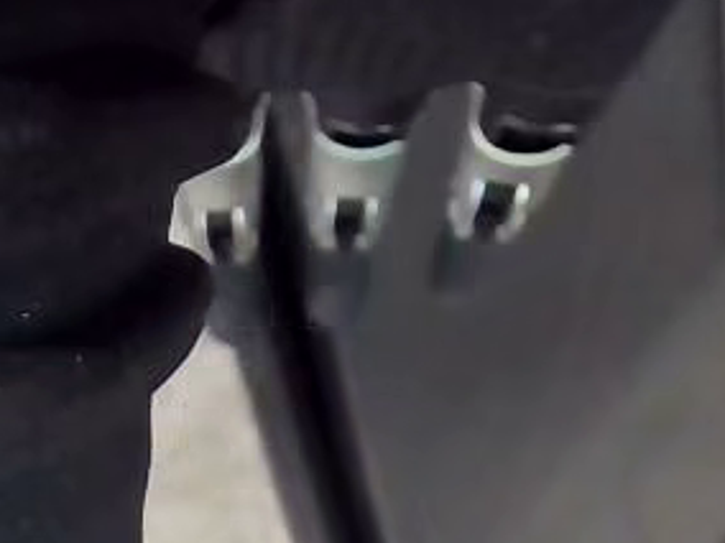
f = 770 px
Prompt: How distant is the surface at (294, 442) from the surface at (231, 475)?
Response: about 2.7cm

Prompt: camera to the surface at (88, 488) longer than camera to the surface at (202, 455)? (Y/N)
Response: N

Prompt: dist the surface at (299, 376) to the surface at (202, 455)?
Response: about 4.5cm

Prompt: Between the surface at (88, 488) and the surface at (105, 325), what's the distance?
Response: about 1.4cm

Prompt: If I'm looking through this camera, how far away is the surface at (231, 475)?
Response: about 23.3cm

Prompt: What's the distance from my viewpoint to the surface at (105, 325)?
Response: about 6.0cm

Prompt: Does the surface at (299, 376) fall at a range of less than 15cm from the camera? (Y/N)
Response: N

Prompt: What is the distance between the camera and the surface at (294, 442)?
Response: about 25.2cm

